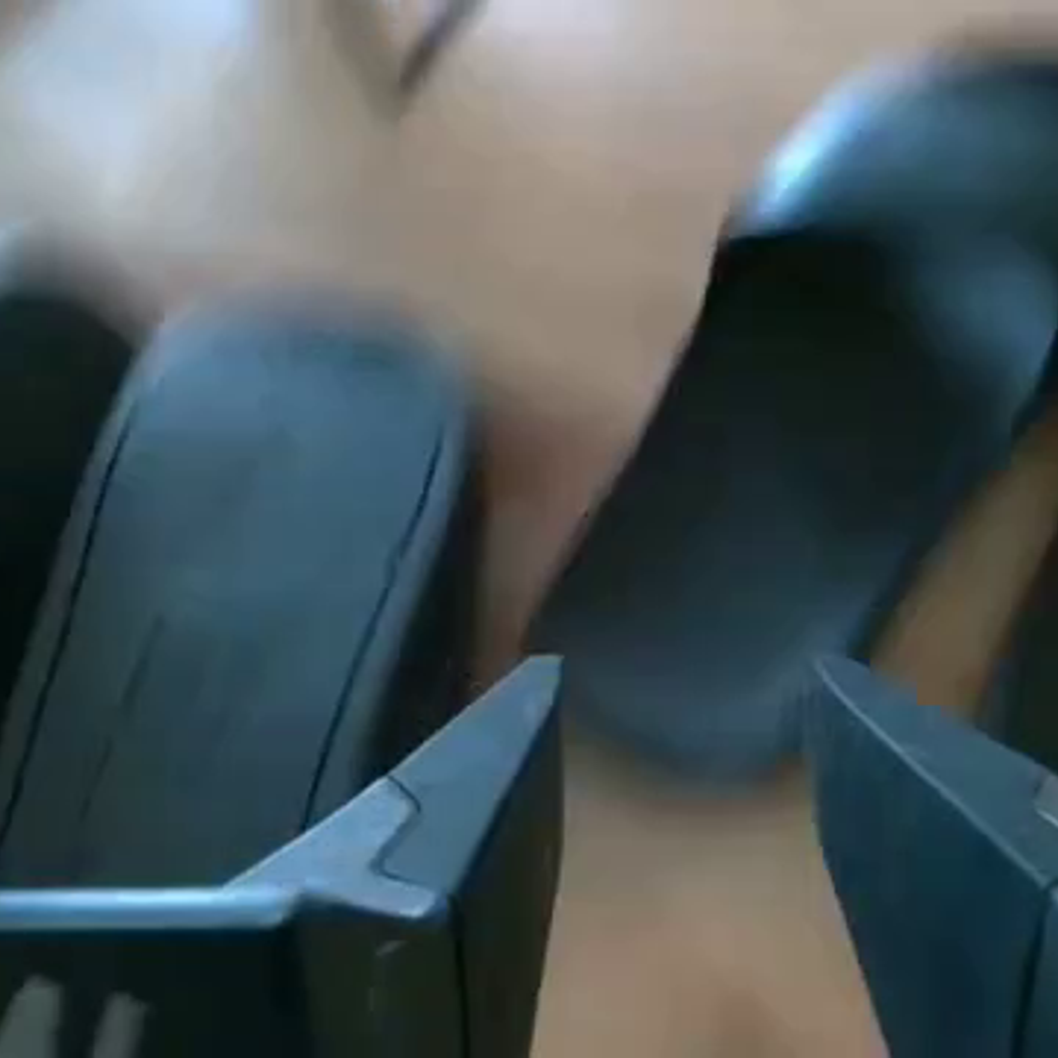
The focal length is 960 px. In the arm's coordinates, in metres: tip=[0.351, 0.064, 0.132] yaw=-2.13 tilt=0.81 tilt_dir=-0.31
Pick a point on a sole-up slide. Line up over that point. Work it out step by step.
Sole-up slide: pixel (236, 589)
Spot straight below the gripper: (792, 835)
Error right in the image ≈ -0.121 m
Error up in the image ≈ 0.053 m
Image right, in the arm's axes = (cos(yaw), sin(yaw)) = (cos(-2.13), sin(-2.13)) = (-0.531, -0.848)
Image up, in the arm's axes = (-sin(yaw), cos(yaw)) = (0.848, -0.531)
Move = error right · image right + error up · image up = -0.121 · (-0.531, -0.848) + 0.053 · (0.848, -0.531) = (0.109, 0.074) m
Target = tip + move = (0.351, 0.064) + (0.109, 0.074) = (0.460, 0.138) m
Distance to move = √(0.109² + 0.074²) = 0.132 m
Lined up to begin with (within 0.02 m)? 0.132 ≥ 0.02, so no
